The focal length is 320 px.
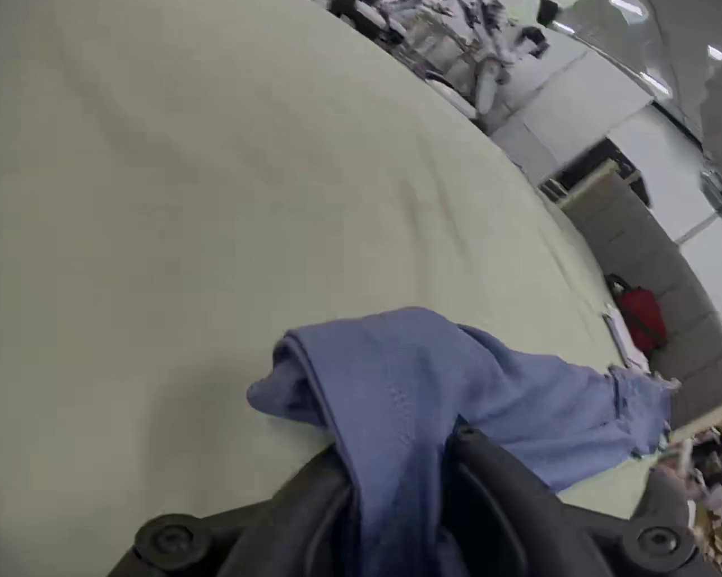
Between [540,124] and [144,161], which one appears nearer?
[144,161]

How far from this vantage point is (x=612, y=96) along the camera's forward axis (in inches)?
77.28

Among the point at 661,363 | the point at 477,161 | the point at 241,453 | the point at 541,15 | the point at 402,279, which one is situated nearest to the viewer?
the point at 241,453

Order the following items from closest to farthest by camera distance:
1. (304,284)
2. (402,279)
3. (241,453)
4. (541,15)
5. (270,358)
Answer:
(241,453) < (270,358) < (304,284) < (402,279) < (541,15)

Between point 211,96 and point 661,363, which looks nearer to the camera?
point 211,96

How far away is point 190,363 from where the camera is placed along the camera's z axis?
11.1 centimetres

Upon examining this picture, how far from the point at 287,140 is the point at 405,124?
0.276 m

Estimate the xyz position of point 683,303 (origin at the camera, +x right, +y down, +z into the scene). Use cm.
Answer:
(114.1, 7.0, 73.5)

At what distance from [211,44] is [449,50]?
4592 millimetres

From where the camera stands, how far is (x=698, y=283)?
69.5 cm

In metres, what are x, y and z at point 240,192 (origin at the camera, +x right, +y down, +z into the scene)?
(-0.071, -0.054, 0.172)

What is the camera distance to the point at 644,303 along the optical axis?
80.8cm

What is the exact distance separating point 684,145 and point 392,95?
8.086 m

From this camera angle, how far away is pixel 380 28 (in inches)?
106.09

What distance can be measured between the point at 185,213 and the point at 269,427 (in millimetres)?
107

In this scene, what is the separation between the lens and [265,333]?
0.138m

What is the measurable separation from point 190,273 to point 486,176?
1.954 feet

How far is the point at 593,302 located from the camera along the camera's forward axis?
677 millimetres

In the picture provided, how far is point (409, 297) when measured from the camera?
0.697 feet

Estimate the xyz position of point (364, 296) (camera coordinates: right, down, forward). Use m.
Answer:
(0.002, 0.004, 0.188)

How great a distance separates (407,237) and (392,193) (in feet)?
0.174

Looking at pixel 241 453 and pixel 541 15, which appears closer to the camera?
pixel 241 453

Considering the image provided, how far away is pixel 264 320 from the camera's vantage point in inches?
5.56
